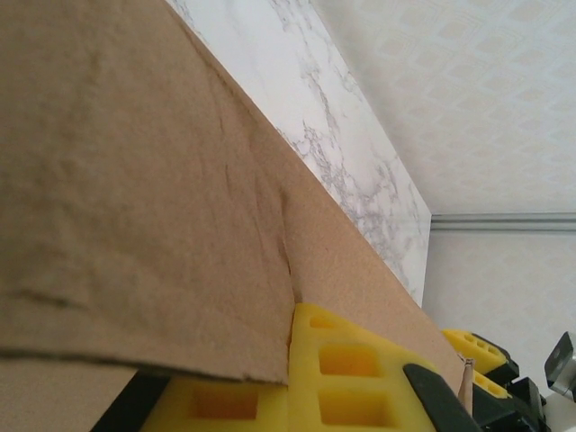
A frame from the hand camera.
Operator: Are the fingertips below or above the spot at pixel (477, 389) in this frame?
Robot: above
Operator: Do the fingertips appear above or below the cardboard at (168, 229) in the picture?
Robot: below
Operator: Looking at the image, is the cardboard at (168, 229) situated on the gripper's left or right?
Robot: left
